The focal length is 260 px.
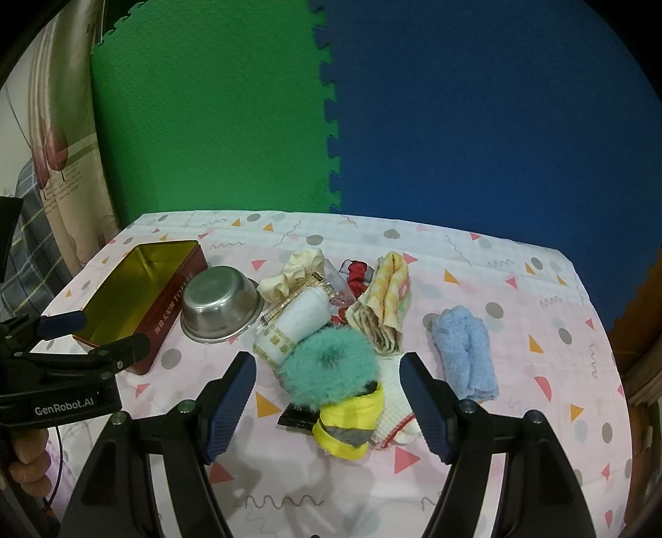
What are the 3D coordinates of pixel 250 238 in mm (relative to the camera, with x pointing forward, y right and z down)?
(462, -145, -91)

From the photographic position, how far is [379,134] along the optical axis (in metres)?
0.387

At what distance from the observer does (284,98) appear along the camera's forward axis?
375mm

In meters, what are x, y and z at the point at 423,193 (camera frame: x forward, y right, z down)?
(0.435, 0.183, -0.177)

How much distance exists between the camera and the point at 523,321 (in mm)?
283

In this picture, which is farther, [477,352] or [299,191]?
[299,191]

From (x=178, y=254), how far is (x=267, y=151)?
271 millimetres

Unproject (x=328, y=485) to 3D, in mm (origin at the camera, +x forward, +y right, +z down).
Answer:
(172, 1, 173)

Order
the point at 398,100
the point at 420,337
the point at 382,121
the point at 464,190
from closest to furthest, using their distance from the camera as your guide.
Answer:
1. the point at 420,337
2. the point at 398,100
3. the point at 382,121
4. the point at 464,190

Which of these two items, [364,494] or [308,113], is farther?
[308,113]

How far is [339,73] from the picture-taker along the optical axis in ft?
1.055

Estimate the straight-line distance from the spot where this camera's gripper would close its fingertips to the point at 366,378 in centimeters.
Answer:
7.4

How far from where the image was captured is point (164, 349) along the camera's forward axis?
281 millimetres

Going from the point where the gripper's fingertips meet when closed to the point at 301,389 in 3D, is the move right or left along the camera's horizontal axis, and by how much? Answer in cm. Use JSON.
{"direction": "left", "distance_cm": 2.1}

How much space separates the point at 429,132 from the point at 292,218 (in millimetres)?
315

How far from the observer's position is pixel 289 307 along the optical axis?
0.729ft

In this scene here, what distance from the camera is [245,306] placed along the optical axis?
0.313 m

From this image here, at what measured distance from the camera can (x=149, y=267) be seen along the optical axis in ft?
1.364

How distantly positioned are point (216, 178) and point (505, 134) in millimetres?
615

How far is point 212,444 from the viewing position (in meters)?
0.065

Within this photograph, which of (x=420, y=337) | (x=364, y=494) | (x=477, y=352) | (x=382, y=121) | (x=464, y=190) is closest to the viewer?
(x=364, y=494)

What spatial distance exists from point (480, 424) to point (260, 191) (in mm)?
559

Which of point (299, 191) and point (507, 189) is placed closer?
point (507, 189)

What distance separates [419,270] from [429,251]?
5.6cm

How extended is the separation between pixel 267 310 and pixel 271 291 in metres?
0.046

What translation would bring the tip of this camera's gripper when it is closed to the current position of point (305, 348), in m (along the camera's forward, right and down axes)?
(0.084, -0.020, 0.017)

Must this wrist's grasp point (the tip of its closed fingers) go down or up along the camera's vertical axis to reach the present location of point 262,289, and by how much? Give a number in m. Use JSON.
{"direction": "up", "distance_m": 0.033}
